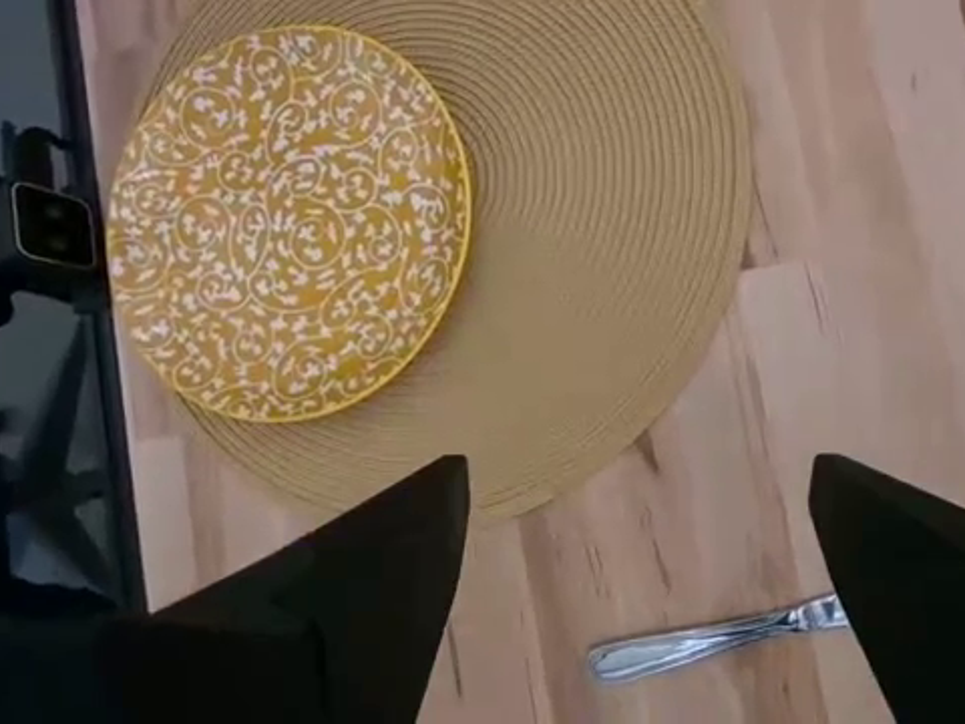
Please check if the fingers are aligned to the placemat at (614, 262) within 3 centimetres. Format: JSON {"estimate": true}
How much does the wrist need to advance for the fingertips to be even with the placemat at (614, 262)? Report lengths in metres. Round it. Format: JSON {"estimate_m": 0.24}
